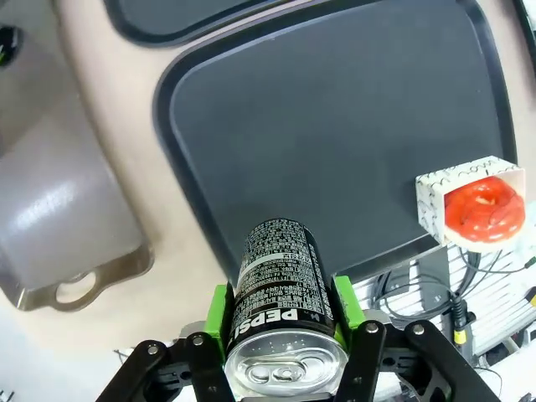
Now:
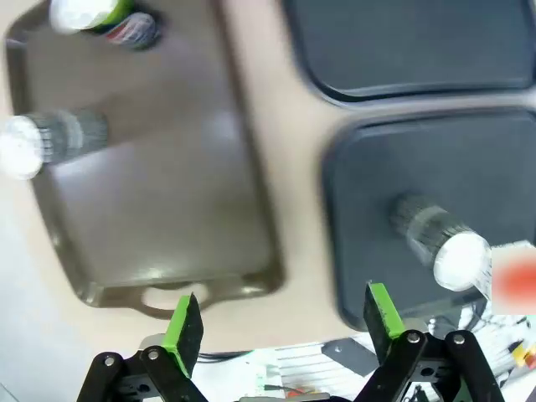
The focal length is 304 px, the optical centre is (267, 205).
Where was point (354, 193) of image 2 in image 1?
[206, 136]
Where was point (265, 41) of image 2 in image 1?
[85, 16]
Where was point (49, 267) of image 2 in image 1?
out of view
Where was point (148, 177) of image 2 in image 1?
[27, 174]
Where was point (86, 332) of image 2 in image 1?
[39, 340]
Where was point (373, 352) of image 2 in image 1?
hidden
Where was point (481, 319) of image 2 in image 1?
[480, 270]
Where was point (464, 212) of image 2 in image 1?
[372, 128]
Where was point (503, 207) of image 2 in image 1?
[436, 112]
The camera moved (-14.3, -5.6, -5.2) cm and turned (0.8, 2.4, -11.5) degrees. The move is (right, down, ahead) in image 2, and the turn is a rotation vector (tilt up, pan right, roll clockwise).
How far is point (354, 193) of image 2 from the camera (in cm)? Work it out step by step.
In image 1: (206, 136)
Lens distortion: small
Without the rotation = (206, 136) rotated by (-0.8, -2.4, 11.5) degrees = (208, 128)
Shift in x = 208 - 354 = -146 px
Pixels from centre = 208 - 267 = -59 px
Depth = (focal length * move right - pixels from centre * move ahead) / shift = (304 * (-14.3) - (-59) * (-5.2)) / (-146) = (-4347.2 - 306.8) / (-146) = -4654 / (-146) = 31.9 cm
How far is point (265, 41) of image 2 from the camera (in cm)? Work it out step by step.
In image 1: (85, 16)
Lens distortion: too large to triangulate
Depth ~ 26.4 cm
